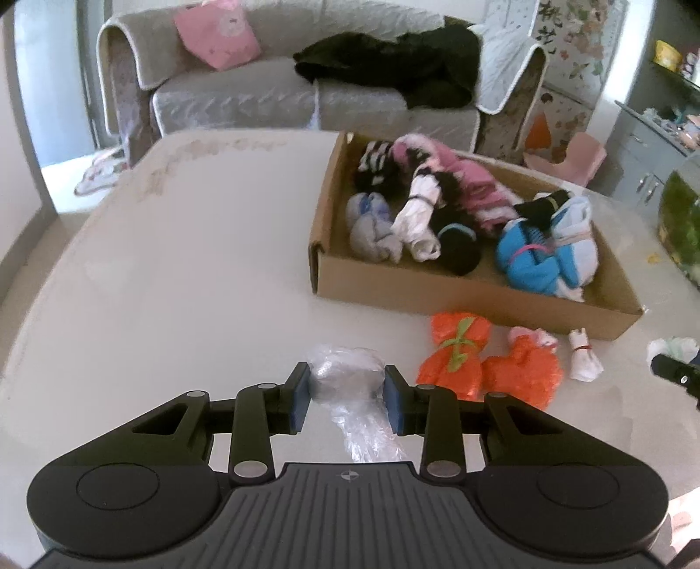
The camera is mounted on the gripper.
| farther from lens, the point at (548,146) or the point at (236,252) | the point at (548,146) |
| straight-line distance the point at (498,365) to the point at (286,81) | 115 cm |
| the point at (236,252) distance from the point at (548,146) | 163 cm |
| the point at (434,116) distance to camera | 99 cm |
| lens-to-point at (78,296) distance | 22 cm |
| d(the point at (434,116), the point at (78,296)) | 113 cm |
| distance from camera to the point at (498,365) | 21 cm |
| sensor-to-point at (286,81) distance | 96 cm |
